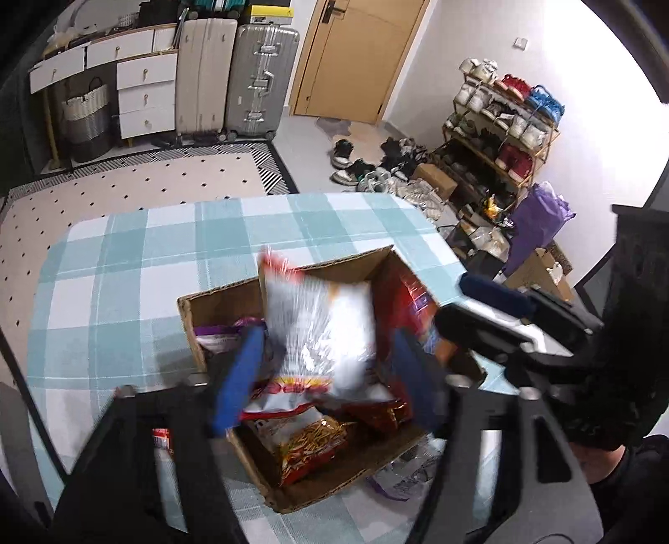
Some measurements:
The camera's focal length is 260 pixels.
- How far from the camera would you say the cardboard box @ <234, 293> is?
A) 196 mm
B) 100 mm
C) 51 mm
- A
- Could you tell me how far apart the checked counter @ <126, 260> and the cardboard box @ <234, 293> really are?
A) 165 mm
B) 242 mm
- B
- From this vantage point, how far off is the purple wrapper @ <222, 335>?
A) 1330 mm
B) 196 mm
C) 702 mm
D) 371 mm
- B
- Could you estimate how far point <465, 66> is from the camera?
A) 135 mm
B) 280 mm
C) 581 mm
D) 1206 mm
- D
